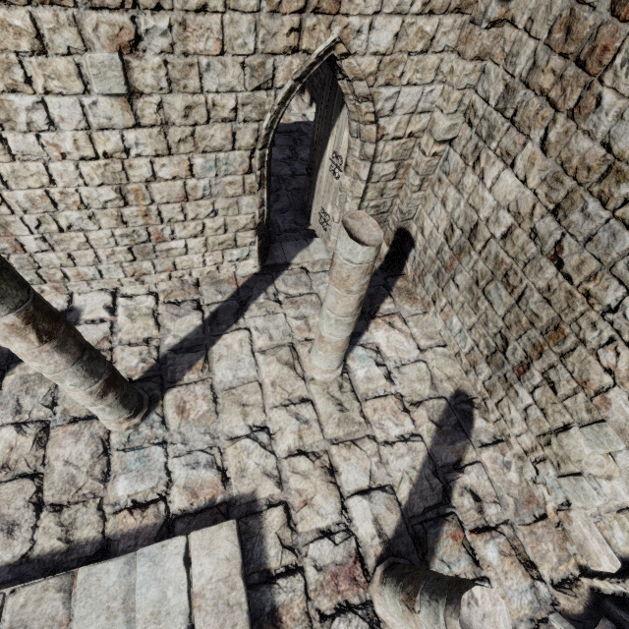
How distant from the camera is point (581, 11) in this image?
3.53 meters

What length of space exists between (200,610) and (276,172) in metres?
9.77

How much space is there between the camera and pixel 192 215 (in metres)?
5.85

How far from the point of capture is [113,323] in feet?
20.3

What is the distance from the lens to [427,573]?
333 cm

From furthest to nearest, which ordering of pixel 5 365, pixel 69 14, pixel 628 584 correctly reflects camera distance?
pixel 5 365 > pixel 628 584 > pixel 69 14

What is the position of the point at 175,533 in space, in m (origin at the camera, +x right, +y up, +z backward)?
(-1.93, -3.03, -4.36)

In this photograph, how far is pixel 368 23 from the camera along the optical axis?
167 inches

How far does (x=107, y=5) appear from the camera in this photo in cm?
347

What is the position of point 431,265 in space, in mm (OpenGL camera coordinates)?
(2473, 1024, -6621)

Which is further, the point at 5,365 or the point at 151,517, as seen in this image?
the point at 5,365

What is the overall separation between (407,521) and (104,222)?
22.8 ft

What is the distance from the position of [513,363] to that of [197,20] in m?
6.49

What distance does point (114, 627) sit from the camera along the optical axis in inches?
140

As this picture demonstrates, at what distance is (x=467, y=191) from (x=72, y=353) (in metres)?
6.21

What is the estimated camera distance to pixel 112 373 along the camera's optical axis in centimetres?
424

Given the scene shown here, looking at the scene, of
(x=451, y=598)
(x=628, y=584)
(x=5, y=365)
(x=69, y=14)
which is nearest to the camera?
(x=451, y=598)

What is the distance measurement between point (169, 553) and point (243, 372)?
2.74 meters

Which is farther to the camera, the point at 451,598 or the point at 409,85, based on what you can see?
the point at 409,85

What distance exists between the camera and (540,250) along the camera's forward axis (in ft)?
14.2

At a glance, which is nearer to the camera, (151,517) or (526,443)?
(151,517)

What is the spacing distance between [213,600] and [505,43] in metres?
8.25

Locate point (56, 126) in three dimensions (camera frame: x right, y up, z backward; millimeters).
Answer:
(-3438, 2508, -4191)
